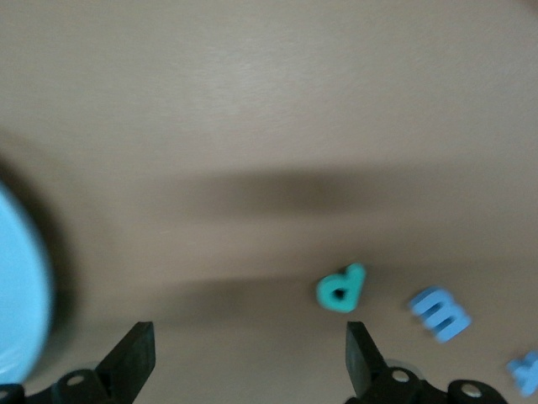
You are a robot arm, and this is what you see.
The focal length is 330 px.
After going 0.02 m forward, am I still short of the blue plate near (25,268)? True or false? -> true
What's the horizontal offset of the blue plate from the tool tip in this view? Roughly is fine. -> It comes to 0.15 m to the left.
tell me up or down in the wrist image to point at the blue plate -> The gripper should go up.
